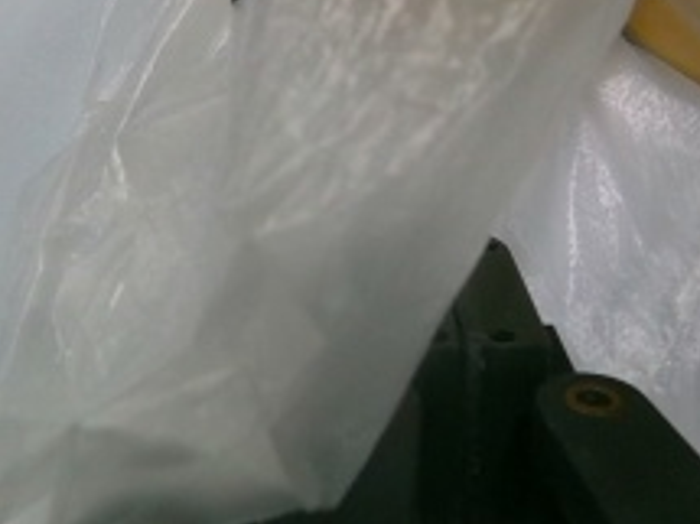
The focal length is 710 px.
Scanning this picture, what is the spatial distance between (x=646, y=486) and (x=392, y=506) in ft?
0.071

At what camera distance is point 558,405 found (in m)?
0.069

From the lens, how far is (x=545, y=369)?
0.253 ft

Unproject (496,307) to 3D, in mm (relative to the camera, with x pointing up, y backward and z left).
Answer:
(-5, -84, -17)

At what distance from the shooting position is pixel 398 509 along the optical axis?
57mm

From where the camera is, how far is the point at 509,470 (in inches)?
3.02

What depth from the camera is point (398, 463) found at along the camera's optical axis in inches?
2.45

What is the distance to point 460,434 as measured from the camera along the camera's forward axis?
0.077 meters

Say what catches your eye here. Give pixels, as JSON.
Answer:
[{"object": "bag", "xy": [333, 115]}]

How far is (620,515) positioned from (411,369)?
0.092 ft

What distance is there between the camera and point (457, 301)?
0.087 metres

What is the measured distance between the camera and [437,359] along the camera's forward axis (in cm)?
7.7

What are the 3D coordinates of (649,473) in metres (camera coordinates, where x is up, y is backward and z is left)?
(-0.018, -0.060, -0.026)
